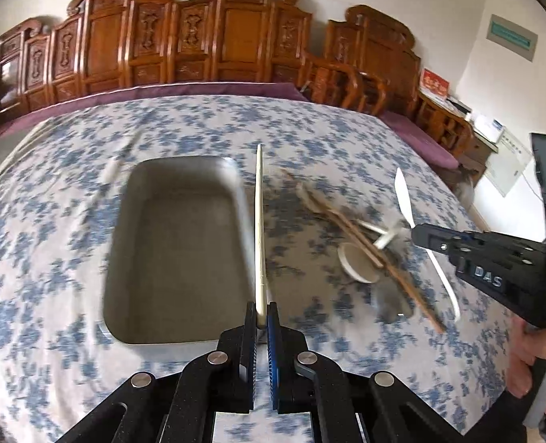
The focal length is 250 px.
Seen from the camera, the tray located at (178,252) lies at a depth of 23.9 centimetres.
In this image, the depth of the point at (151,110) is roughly 48.2 centimetres.
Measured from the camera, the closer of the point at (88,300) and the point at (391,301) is the point at (88,300).
